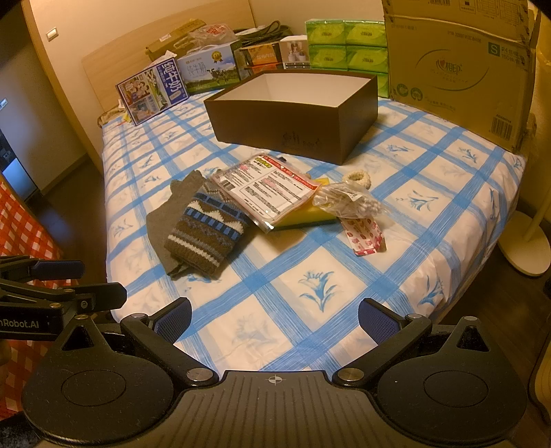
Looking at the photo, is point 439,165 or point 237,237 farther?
point 439,165

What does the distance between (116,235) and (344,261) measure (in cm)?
43.8

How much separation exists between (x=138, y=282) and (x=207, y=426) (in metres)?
0.388

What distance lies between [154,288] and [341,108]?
410 millimetres

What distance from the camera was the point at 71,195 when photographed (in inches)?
77.39

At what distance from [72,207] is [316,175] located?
7.671 ft

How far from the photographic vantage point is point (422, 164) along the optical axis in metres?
0.418

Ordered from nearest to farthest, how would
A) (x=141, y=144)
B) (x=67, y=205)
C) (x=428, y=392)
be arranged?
(x=428, y=392) < (x=141, y=144) < (x=67, y=205)

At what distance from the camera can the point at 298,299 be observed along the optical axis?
11.92 inches

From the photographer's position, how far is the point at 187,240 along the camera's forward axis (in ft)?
1.104

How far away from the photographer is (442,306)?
0.947 ft

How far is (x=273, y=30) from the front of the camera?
1350 millimetres

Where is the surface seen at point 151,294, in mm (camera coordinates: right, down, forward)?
(-185, 83, 347)

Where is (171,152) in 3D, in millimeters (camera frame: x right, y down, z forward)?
(-285, -235, 642)

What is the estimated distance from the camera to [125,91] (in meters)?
0.811

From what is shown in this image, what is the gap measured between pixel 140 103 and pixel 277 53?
603mm

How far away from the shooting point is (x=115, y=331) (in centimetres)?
7.4

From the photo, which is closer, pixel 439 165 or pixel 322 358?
pixel 322 358

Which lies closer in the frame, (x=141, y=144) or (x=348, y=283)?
(x=348, y=283)

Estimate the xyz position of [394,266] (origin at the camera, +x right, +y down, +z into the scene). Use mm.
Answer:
(150, 36, 300)

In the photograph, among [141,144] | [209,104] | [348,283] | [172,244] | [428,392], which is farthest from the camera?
[141,144]

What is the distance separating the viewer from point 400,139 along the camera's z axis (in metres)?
0.482

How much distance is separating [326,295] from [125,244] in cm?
37.5
